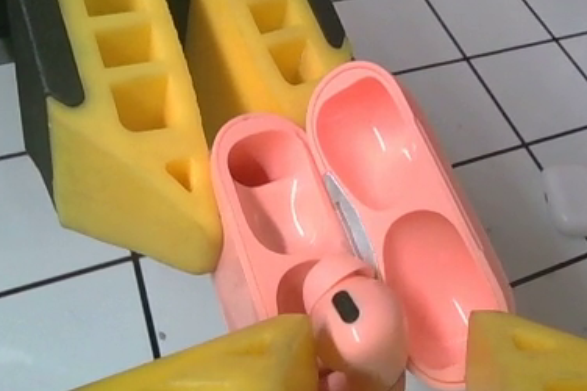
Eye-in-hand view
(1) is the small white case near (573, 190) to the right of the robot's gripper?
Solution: yes
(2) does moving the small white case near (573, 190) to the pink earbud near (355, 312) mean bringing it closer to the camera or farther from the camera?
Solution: closer
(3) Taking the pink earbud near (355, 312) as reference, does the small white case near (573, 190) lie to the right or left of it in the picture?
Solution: right
